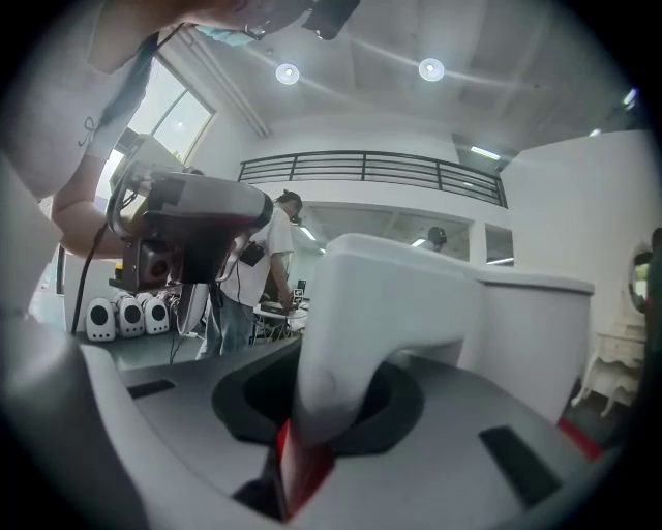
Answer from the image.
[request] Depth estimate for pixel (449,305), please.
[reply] 6 cm
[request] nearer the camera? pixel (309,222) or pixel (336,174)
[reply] pixel (336,174)
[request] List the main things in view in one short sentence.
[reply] There are people, a large pale grey object up close, a handheld device with cables, a row of white objects with black ovals, a balcony railing, ceiling lights and a small white table with curved legs.
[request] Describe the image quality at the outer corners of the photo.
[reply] dark, with fisheye vignetting
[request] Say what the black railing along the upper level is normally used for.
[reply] keeping people from falling
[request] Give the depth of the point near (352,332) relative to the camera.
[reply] 6 cm
